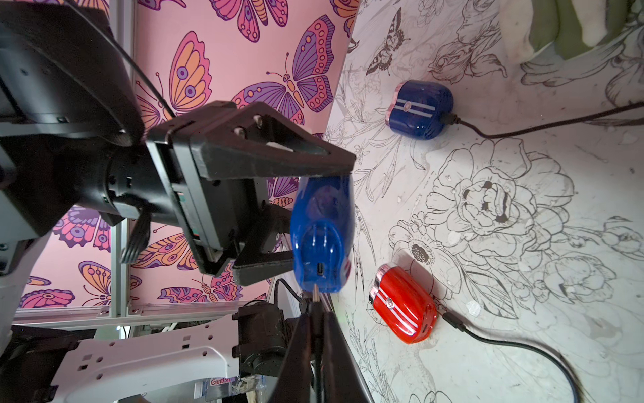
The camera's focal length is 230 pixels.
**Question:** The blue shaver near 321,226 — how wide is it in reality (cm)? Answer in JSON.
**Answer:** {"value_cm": 3.0}

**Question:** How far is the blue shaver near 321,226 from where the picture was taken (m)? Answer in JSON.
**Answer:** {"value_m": 0.102}

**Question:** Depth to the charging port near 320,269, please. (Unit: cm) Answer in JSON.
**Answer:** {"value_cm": 10.7}

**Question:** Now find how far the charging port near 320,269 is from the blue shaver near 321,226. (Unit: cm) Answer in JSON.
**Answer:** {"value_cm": 2.0}

